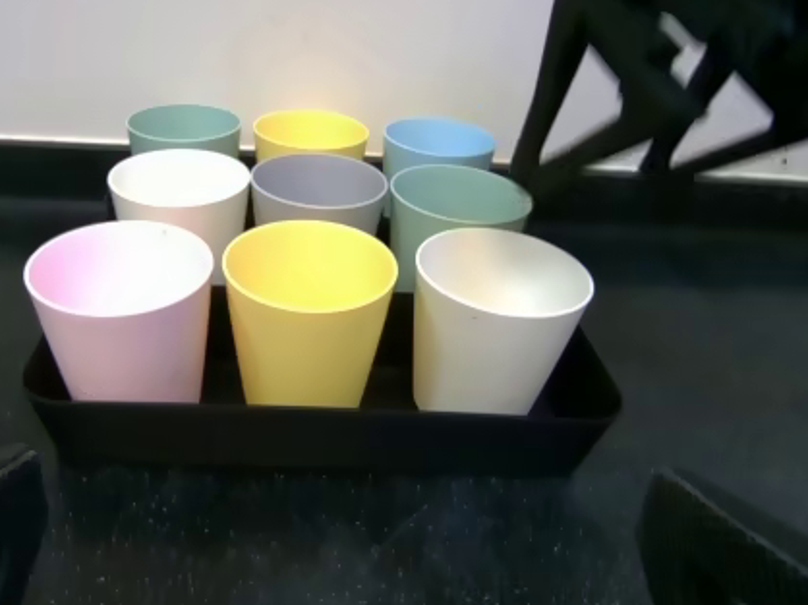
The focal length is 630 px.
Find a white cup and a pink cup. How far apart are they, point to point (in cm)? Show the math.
White cup: at (505, 288), depth ≈ 31.3 cm
Pink cup: at (118, 275), depth ≈ 29.4 cm
Gap across the image ≈ 18.8 cm
Depth gap = 31.3 − 29.4 = 1.9 cm
Distance = √(gap across the image² + depth gap²) = √(18.8² + 1.9²) = 18.9 cm
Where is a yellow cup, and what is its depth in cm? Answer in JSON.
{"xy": [308, 269], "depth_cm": 31.9}
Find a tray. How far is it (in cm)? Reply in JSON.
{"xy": [217, 433], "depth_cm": 27.7}
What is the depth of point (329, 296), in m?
0.32
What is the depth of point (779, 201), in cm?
54.1
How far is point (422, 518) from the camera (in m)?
0.28
